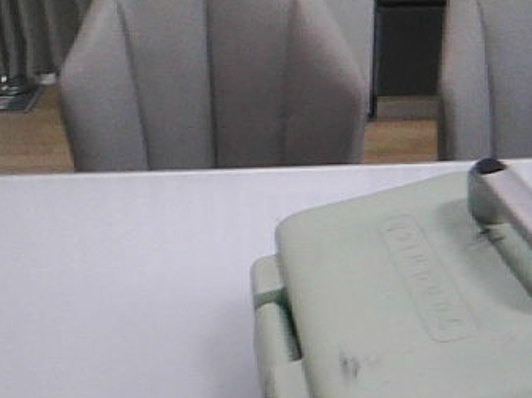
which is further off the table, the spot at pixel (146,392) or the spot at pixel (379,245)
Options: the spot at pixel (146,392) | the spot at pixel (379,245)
the spot at pixel (379,245)
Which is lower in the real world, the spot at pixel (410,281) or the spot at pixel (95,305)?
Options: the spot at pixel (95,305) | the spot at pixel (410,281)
the spot at pixel (95,305)
